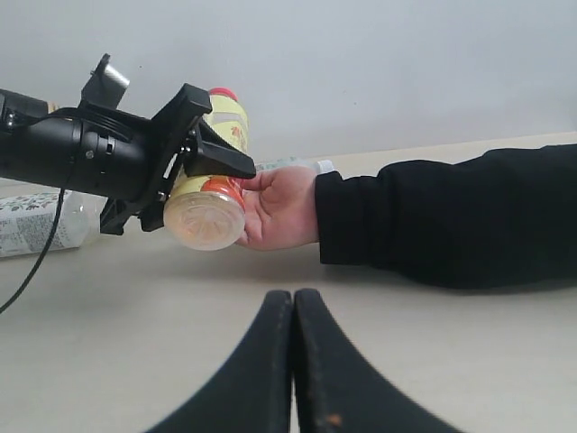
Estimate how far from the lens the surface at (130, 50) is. 0.633 m
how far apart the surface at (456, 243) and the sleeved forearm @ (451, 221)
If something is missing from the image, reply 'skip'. 0.018 m
